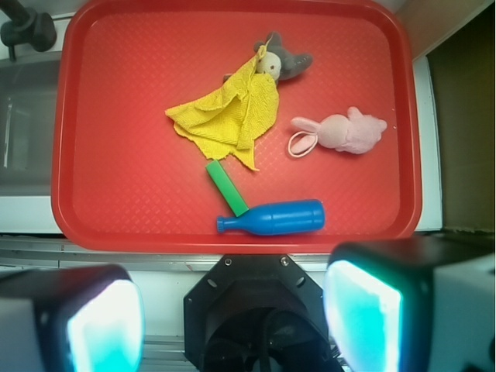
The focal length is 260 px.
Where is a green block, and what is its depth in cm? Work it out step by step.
Position in the image: (226, 188)
Edges: (210, 163), (243, 213)
Apparent size = √((243 - 210)² + (213 - 163)²) = 60 px
Physical size ≈ 6.1 cm
Distance = focal length × physical size / apparent size = 260 × 6.1 / 60 = 26.4 cm
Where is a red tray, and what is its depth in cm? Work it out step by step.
Position in the image: (78, 155)
Edges: (55, 127), (416, 127)
Apparent size = 416 - 55 = 361 px
Physical size ≈ 40.0 cm
Distance = focal length × physical size / apparent size = 260 × 40.0 / 361 = 28.8 cm
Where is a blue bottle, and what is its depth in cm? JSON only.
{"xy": [271, 218], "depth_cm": 25.5}
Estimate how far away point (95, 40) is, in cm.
28.2
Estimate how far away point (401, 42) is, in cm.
28.4
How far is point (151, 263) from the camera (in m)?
0.275
